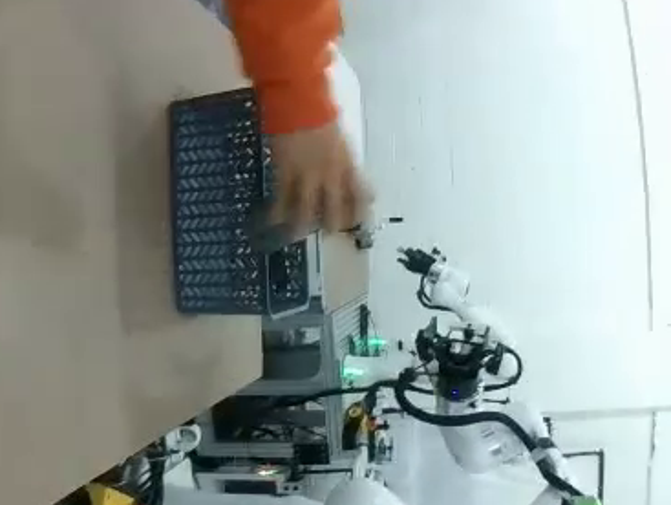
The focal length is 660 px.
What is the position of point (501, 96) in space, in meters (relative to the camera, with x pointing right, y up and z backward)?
(1.084, 1.055, -4.217)

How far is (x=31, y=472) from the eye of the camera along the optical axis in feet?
1.667

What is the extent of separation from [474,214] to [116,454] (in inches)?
148.93

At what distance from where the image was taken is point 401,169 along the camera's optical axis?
431.2cm

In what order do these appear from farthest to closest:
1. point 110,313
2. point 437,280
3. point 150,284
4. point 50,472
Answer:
point 437,280
point 150,284
point 110,313
point 50,472

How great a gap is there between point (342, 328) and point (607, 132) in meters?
2.457

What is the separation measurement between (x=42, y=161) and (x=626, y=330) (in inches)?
162.87

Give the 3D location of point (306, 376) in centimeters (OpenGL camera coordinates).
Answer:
(-12.8, -52.9, -280.6)

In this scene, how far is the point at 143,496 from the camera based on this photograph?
915 millimetres

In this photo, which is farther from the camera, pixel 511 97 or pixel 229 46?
pixel 511 97

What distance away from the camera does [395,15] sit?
434.7 centimetres

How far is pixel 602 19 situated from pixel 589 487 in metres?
3.199

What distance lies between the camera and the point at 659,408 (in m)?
3.960

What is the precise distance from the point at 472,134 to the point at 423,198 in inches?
21.15

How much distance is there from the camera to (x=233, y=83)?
108.5cm

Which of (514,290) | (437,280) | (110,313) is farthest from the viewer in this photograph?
(514,290)

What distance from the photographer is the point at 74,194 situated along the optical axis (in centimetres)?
60.9

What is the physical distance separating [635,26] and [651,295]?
1.845 m

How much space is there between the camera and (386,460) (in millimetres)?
2959

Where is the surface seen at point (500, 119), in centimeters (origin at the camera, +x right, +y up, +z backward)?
(106.9, 89.1, -421.7)

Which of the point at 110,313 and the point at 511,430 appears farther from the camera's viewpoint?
the point at 511,430

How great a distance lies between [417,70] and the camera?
4312mm

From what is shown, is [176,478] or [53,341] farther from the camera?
[176,478]
